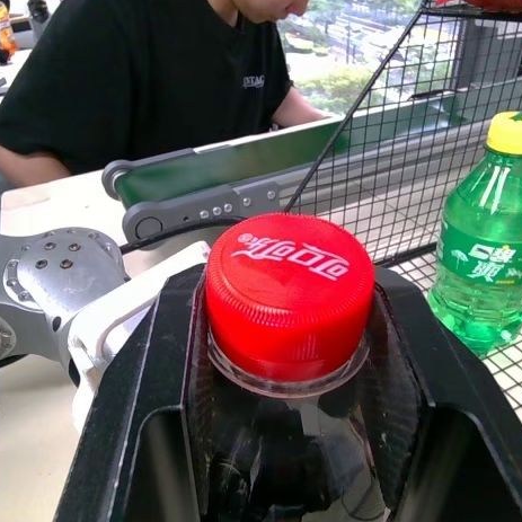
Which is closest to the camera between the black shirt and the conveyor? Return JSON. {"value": "conveyor"}
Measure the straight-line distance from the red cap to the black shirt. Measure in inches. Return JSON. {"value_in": 27}
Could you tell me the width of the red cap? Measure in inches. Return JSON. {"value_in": 1}
